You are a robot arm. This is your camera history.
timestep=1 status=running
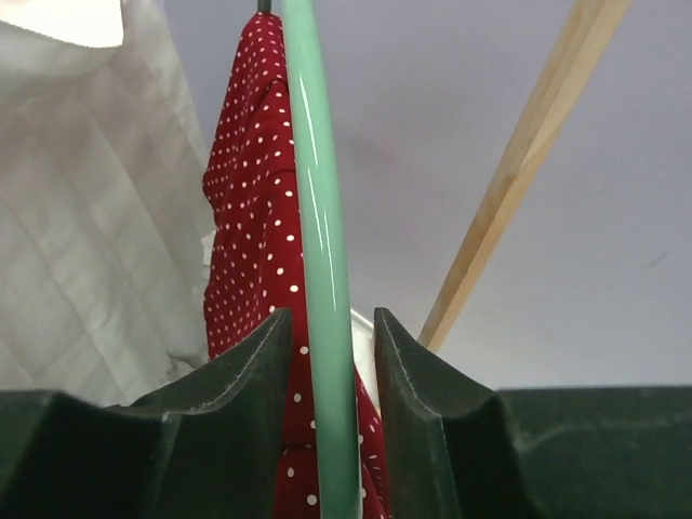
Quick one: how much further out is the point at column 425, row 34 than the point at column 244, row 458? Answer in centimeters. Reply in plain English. 30.2 centimetres, approximately.
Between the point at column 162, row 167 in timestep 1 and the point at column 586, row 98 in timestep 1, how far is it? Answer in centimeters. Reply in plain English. The distance is about 35.6 centimetres.
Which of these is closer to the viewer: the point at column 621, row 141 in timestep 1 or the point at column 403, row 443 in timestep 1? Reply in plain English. It's the point at column 403, row 443 in timestep 1.
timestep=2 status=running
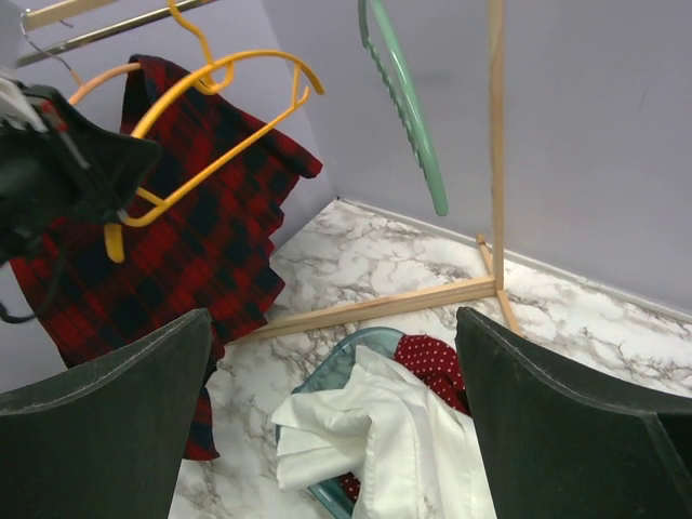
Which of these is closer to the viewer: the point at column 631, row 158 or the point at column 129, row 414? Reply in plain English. Should be the point at column 129, row 414.
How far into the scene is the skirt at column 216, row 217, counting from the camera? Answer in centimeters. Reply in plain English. About 65.5 centimetres.
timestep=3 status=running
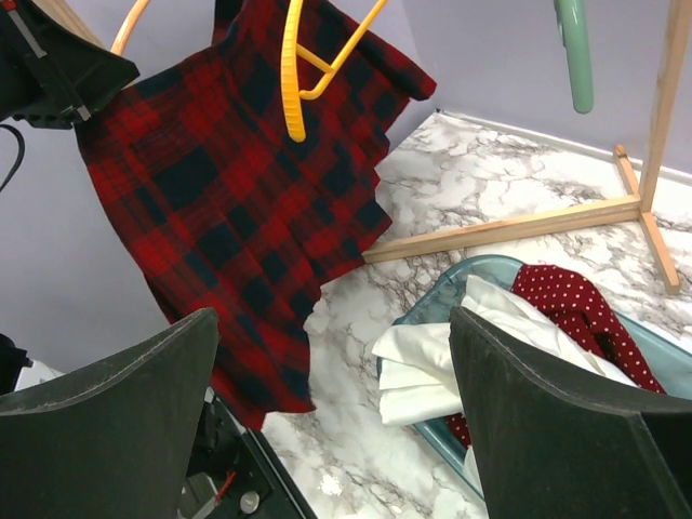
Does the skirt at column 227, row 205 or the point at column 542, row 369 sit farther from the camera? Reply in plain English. I think the skirt at column 227, row 205.
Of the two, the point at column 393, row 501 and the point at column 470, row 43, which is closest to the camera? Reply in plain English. I'd say the point at column 393, row 501.
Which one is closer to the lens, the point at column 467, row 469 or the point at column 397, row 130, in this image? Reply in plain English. The point at column 467, row 469, by the look of it.
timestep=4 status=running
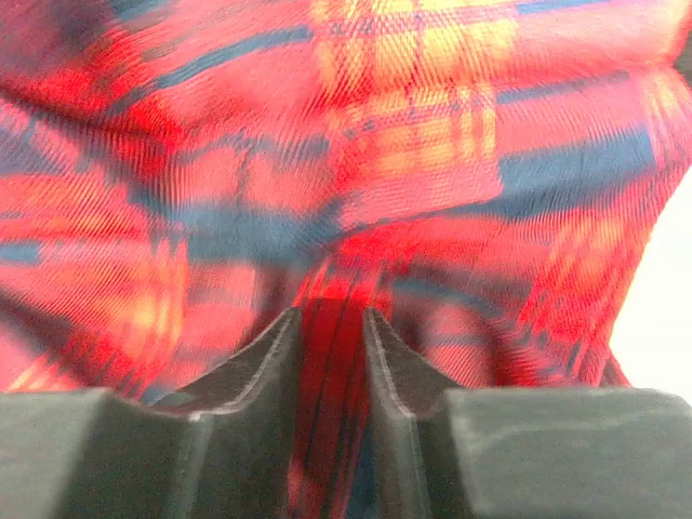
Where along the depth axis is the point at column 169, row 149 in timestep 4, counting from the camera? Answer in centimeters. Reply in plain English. Its depth is about 15.2 centimetres.
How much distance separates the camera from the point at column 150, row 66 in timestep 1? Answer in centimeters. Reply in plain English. Roughly 33.7 centimetres.
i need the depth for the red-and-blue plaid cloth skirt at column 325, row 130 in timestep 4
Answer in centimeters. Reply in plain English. 14.5 centimetres from the camera.
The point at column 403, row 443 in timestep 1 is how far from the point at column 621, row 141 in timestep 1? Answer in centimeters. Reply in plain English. Looks like 35.5 centimetres.
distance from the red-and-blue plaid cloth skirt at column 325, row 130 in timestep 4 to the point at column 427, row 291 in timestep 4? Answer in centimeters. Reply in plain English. About 6.6 centimetres, straight-line.
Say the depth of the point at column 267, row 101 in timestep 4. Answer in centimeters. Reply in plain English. Somewhere near 14.3 centimetres.
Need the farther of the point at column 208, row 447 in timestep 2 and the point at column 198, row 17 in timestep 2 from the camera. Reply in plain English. The point at column 198, row 17 in timestep 2.
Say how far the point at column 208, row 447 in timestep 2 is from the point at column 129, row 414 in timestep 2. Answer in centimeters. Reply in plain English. 50.3 centimetres
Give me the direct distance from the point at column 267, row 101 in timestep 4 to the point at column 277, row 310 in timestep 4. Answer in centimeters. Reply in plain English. About 7.2 centimetres, straight-line.
